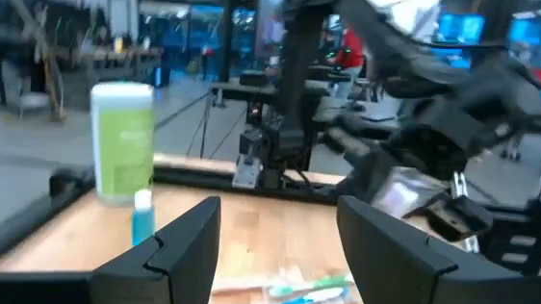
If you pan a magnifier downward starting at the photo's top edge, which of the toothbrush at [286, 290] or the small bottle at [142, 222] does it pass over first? the small bottle
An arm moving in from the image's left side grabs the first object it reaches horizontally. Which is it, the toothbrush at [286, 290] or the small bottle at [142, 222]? the small bottle
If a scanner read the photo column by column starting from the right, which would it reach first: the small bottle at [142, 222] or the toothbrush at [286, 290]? the toothbrush
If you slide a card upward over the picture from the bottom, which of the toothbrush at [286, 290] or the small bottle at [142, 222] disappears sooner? the toothbrush
